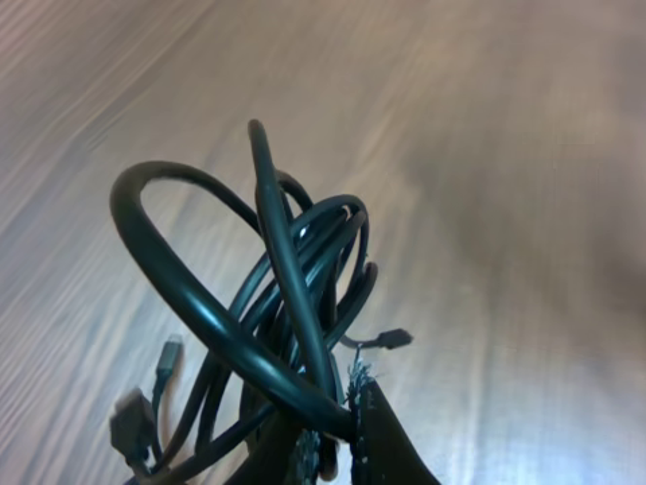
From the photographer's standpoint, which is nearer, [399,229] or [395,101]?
[399,229]

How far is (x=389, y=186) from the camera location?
1.354ft

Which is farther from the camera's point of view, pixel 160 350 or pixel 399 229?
pixel 399 229

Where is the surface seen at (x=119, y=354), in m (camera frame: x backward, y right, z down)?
(-0.319, -0.145, 0.080)

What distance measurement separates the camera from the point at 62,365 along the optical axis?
0.311 m

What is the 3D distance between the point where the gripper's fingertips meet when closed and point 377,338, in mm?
264

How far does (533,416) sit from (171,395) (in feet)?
0.929

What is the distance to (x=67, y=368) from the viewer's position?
1.020 ft

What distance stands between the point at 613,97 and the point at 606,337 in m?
0.311

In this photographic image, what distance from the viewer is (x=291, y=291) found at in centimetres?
8.6

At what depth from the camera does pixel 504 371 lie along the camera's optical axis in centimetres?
35.8

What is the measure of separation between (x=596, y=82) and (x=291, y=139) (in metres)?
0.397

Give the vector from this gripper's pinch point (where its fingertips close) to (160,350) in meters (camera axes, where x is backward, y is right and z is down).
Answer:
(-0.229, -0.122, 0.045)

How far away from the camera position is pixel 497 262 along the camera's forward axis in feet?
1.309

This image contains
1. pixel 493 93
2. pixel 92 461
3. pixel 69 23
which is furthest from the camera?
pixel 493 93

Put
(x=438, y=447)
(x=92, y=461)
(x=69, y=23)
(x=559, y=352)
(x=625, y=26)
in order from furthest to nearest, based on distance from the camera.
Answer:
(x=625, y=26) → (x=69, y=23) → (x=559, y=352) → (x=438, y=447) → (x=92, y=461)

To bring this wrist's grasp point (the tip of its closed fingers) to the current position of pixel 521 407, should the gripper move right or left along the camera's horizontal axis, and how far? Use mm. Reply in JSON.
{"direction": "right", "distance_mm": 159}

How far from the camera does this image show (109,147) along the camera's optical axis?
0.383m

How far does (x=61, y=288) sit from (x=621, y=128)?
1.954ft

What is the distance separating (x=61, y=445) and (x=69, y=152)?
8.95 inches

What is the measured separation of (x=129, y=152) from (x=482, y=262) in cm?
32.8

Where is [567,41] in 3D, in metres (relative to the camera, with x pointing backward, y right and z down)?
(-0.545, 0.316, -0.260)

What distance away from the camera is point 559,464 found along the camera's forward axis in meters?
0.335

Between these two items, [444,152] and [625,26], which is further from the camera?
[625,26]

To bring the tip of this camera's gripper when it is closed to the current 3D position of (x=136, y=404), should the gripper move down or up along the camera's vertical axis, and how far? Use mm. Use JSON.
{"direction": "down", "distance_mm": 77}

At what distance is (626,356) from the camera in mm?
381

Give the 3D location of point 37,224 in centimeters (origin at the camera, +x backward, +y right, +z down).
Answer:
(-34.8, -22.1, -1.4)
